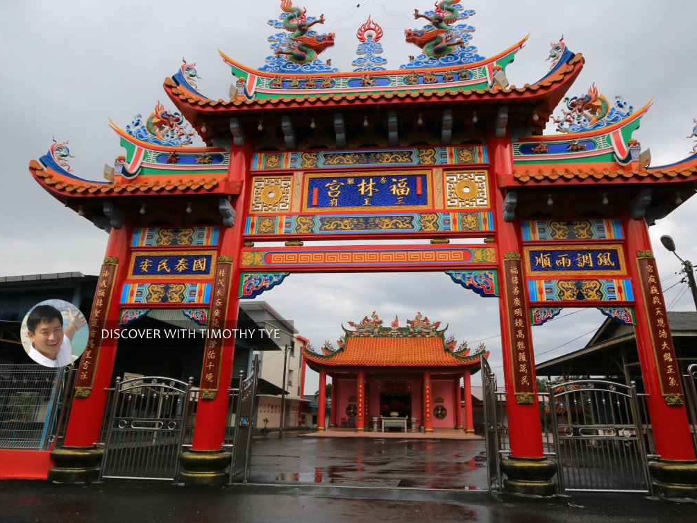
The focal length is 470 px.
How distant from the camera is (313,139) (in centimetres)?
903

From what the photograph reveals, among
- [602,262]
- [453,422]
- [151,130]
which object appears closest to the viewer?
[602,262]

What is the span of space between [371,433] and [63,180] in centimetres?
2213

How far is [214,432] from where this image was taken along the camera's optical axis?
24.4 ft

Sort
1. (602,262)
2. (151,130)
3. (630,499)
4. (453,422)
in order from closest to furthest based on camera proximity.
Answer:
(630,499), (602,262), (151,130), (453,422)

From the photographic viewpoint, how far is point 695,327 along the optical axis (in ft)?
44.1

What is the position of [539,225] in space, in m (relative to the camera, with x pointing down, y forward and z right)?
(-0.61, 7.85, 3.24)

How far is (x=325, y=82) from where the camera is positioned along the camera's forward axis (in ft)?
30.5

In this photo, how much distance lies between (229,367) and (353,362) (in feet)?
66.4

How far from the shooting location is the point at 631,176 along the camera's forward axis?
7.18m

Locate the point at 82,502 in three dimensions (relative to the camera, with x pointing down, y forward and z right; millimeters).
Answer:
(3026, 6009, -3340)

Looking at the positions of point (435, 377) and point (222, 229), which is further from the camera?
point (435, 377)

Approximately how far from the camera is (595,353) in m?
17.0

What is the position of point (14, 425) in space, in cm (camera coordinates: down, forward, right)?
(270, 792, -550)

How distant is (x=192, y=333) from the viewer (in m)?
12.8

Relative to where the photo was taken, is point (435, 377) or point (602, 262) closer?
point (602, 262)

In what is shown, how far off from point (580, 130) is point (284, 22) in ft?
20.8

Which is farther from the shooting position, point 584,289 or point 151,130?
point 151,130

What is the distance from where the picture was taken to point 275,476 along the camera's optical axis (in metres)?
8.97

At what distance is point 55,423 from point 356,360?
20719mm

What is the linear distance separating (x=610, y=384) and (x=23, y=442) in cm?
932

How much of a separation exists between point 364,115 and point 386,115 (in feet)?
1.31

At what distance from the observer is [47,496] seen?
6.28m
